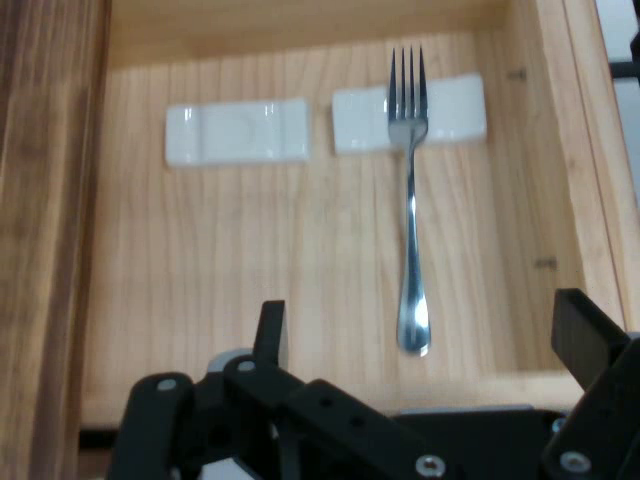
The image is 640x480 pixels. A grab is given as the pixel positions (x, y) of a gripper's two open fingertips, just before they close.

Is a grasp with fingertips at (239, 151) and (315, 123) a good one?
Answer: No

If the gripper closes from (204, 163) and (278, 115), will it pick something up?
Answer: No

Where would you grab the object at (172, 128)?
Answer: [[239, 180], [242, 99]]

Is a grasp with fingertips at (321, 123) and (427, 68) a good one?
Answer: Yes

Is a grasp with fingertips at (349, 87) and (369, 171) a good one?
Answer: Yes

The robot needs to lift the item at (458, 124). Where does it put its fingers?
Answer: [[398, 60], [451, 158]]

